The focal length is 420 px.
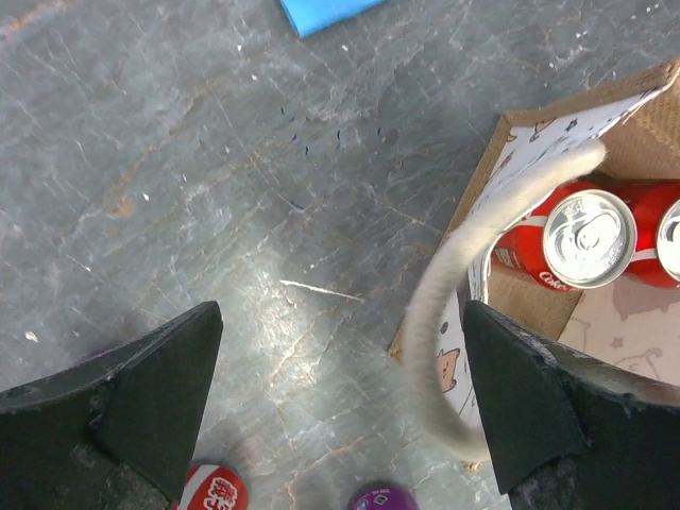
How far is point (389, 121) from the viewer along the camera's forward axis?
323 millimetres

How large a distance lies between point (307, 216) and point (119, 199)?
5.68 inches

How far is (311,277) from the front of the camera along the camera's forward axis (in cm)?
33.2

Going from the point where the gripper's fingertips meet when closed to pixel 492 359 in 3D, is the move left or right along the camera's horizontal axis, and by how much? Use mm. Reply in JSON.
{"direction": "right", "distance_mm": 44}

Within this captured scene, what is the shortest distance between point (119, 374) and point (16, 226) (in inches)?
12.18

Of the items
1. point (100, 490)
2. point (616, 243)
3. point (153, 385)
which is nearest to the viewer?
point (100, 490)

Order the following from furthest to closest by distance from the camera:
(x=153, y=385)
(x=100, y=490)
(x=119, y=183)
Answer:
1. (x=119, y=183)
2. (x=153, y=385)
3. (x=100, y=490)

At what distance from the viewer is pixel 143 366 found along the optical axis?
0.303 feet

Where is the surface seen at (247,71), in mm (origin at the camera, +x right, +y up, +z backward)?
(-75, 138, -311)

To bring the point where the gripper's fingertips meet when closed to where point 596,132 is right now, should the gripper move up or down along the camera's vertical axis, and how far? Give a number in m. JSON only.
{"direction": "up", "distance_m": 0.076}

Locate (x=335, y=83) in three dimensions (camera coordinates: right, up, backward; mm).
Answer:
(-9, 131, -317)

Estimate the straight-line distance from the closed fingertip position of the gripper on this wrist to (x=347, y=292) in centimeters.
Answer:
18.6

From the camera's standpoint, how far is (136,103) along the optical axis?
309mm

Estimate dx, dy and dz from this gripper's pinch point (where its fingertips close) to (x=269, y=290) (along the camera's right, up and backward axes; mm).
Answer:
(-59, -10, -181)

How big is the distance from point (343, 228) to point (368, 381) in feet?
0.421

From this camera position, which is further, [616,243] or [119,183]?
[119,183]

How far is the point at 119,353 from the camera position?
0.098 metres

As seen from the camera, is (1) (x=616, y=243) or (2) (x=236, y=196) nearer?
(1) (x=616, y=243)

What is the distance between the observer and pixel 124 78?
1.004 ft

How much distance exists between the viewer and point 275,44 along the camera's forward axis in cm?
31.1

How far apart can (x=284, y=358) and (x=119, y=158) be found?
20.0cm

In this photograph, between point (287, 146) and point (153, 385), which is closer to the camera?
point (153, 385)

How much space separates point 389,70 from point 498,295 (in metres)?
0.200

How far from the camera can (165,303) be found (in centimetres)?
32.6

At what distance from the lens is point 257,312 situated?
0.332 m

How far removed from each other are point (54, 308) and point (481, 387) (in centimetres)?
33.2

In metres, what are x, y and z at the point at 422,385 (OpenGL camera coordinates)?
(0.022, -0.037, -0.118)
